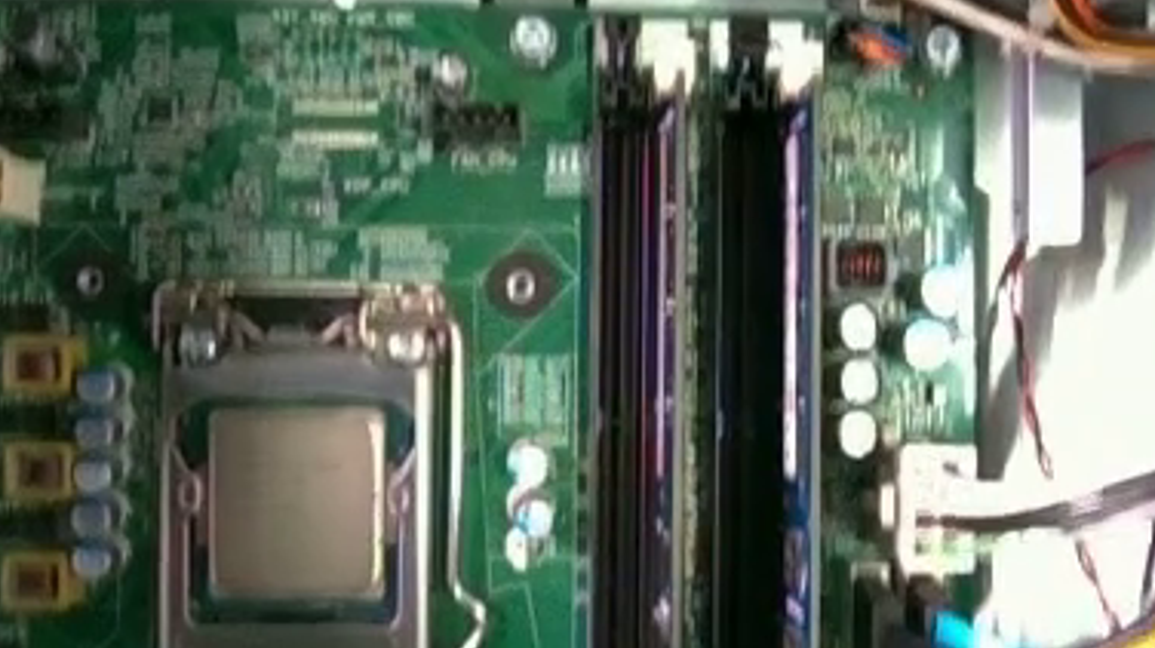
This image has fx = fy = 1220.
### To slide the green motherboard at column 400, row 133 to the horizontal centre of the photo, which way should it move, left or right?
Right.

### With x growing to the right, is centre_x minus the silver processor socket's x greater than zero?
Yes.

